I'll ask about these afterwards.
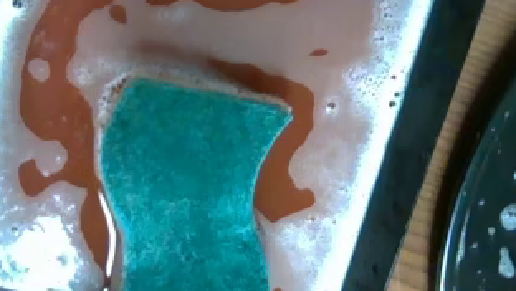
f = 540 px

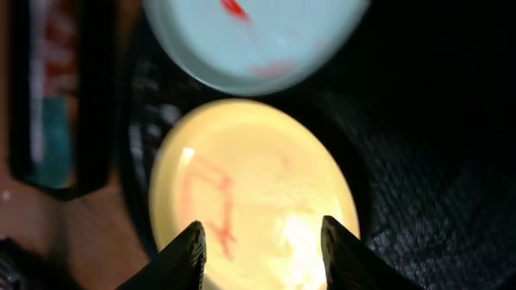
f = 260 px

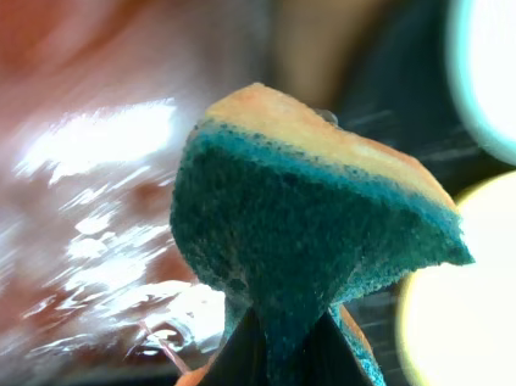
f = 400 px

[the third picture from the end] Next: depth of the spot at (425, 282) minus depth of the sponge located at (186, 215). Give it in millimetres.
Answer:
70
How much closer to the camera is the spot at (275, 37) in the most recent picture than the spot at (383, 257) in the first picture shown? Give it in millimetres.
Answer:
39
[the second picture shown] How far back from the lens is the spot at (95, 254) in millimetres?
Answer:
348
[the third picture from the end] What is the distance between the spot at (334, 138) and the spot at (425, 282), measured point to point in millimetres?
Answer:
97
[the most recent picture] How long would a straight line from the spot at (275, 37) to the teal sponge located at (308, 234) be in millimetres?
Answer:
159
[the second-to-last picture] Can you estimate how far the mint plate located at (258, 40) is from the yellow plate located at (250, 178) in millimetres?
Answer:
109
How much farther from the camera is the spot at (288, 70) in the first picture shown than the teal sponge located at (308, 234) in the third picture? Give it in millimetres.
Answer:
161
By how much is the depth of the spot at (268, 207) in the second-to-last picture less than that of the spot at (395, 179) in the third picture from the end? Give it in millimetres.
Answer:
41
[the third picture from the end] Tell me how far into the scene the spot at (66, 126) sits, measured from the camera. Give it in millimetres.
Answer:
224
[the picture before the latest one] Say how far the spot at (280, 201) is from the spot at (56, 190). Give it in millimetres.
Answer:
283
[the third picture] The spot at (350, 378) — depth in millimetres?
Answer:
60
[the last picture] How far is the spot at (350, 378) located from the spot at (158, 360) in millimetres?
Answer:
198
